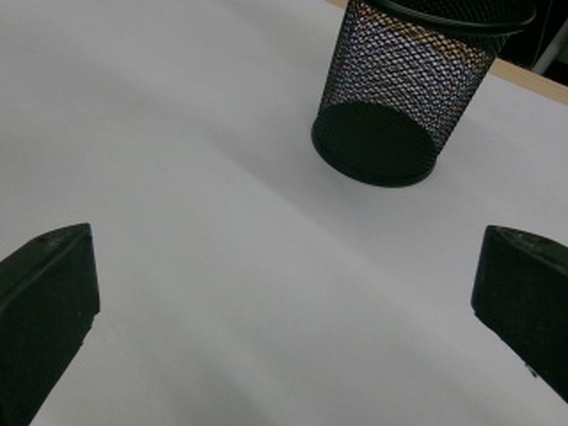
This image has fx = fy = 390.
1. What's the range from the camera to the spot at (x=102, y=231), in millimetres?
Its depth is about 185 millimetres.
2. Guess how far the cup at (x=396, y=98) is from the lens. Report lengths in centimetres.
Somewhere near 19.9 centimetres.
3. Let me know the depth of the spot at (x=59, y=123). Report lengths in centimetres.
About 23.3 centimetres.
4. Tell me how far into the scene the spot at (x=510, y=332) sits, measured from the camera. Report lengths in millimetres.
83 millimetres from the camera.
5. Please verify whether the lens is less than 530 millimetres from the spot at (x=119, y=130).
Yes.
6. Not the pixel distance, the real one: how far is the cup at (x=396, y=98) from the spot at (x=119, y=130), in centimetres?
Estimated: 16.5 centimetres.
